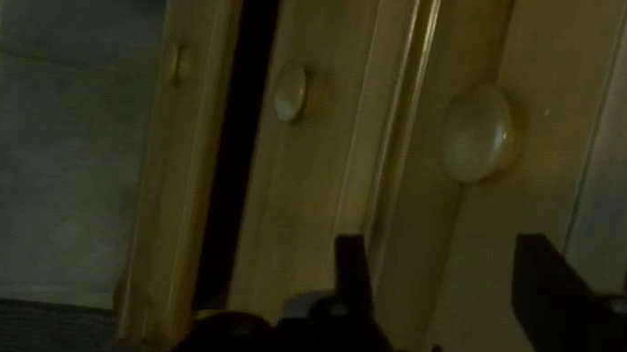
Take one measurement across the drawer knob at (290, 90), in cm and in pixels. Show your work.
Physical size ~ 4.7 cm
Opposite edges: (284, 121), (296, 63)
Size in pixels = sqrt((296 - 284)**2 + (121 - 63)**2) = 59 px
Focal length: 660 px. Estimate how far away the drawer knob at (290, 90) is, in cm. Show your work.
Depth = focal length * physical size / size in pixels = 660 * 4.7 / 59 = 52.6 cm
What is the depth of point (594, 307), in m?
0.127
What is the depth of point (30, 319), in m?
0.910
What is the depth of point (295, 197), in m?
0.497
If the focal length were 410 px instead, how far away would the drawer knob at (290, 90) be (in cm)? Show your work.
Depth = focal length * physical size / size in pixels = 410 * 4.7 / 59 = 32.7 cm
